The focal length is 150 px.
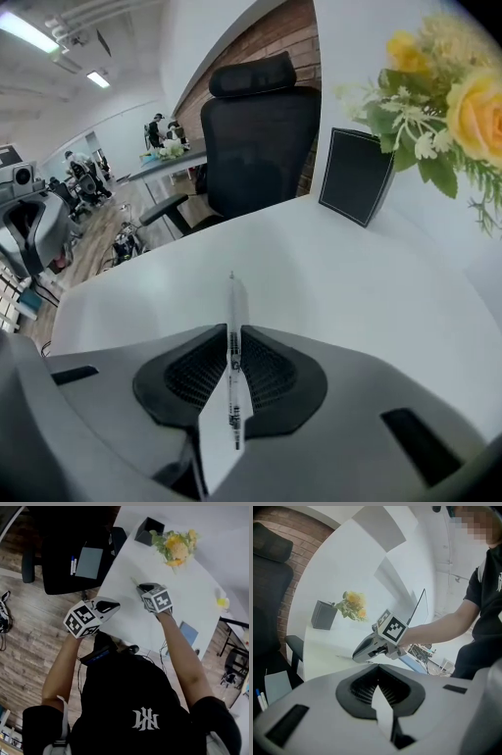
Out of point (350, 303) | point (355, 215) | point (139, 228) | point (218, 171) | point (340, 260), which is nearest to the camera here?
point (350, 303)

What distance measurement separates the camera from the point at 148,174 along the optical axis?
660mm

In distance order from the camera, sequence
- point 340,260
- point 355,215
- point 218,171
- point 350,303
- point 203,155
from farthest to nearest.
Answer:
point 203,155 → point 218,171 → point 355,215 → point 340,260 → point 350,303

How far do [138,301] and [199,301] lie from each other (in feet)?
0.251

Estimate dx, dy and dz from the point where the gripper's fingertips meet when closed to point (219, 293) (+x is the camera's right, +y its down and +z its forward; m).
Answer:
(-0.013, -0.012, 0.039)

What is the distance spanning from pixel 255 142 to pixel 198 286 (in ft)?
1.903

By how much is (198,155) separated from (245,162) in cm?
39.0

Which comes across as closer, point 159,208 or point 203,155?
point 159,208

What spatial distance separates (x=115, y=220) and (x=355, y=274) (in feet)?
9.572

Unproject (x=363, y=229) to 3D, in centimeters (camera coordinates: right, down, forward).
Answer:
(17.7, -3.3, 20.3)

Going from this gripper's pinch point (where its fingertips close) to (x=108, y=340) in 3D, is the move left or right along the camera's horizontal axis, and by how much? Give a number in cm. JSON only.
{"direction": "left", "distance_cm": 13.0}

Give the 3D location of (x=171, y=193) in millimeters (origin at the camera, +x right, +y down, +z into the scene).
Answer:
(-1273, -942, 2092)

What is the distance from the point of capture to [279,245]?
0.187 meters

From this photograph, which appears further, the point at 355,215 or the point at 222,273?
the point at 355,215

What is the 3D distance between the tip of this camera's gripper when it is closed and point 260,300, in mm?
45

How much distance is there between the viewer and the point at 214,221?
80.2cm

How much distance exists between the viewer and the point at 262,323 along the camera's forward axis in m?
0.122

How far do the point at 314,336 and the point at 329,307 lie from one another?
3.3 centimetres

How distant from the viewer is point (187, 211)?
1.711m

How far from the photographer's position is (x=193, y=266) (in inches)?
6.53

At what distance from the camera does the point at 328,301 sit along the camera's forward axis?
135 millimetres

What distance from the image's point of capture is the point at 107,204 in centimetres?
229.0

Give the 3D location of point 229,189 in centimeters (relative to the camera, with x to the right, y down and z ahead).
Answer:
(-9.6, -29.0, 66.3)

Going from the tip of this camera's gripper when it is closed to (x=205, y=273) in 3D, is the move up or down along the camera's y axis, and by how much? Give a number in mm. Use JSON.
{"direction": "up", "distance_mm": 30}

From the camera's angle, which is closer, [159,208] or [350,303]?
[350,303]

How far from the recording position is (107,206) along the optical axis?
222.8cm

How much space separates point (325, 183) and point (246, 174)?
451mm
